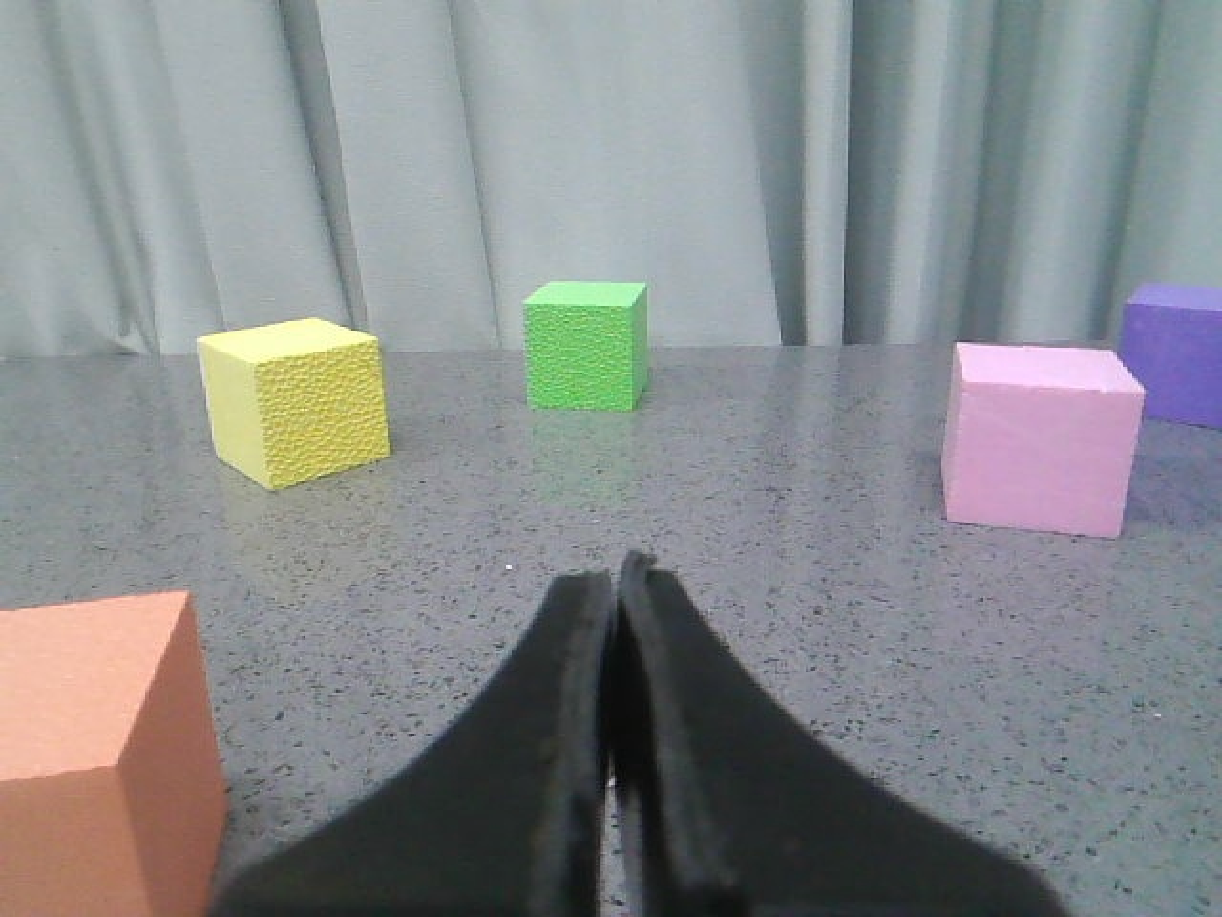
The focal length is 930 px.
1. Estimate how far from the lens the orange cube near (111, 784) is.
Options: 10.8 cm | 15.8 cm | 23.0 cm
15.8 cm
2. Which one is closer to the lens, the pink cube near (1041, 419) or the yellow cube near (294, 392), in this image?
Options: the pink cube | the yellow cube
the pink cube
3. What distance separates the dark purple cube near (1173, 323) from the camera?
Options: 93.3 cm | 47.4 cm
47.4 cm
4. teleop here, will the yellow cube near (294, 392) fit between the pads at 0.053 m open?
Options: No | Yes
No
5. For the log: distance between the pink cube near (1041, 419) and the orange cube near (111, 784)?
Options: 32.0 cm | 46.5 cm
32.0 cm
